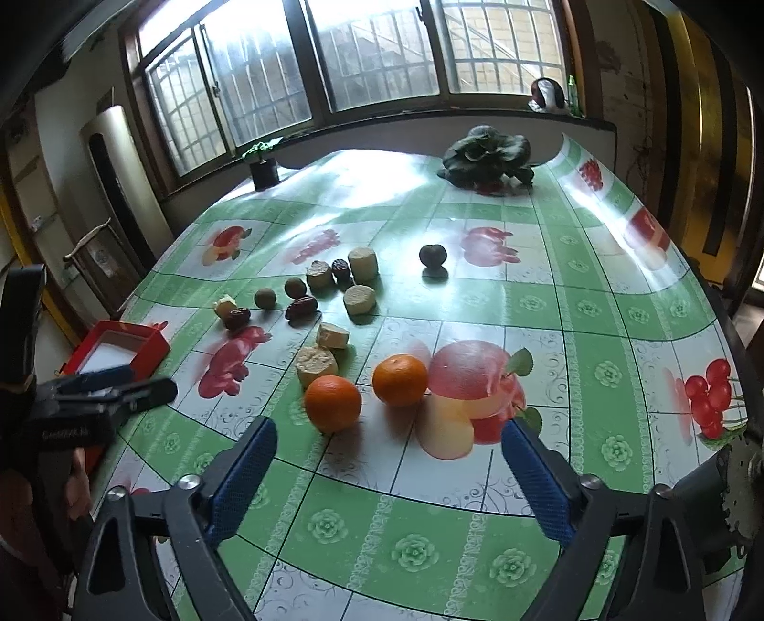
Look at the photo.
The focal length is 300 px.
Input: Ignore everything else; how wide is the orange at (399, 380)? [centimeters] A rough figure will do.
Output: 3 centimeters.
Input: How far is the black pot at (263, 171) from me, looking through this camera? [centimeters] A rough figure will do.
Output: 51 centimeters.
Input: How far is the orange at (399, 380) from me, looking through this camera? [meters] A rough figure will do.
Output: 0.17 meters.
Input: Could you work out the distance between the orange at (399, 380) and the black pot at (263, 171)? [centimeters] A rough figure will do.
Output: 57 centimeters.
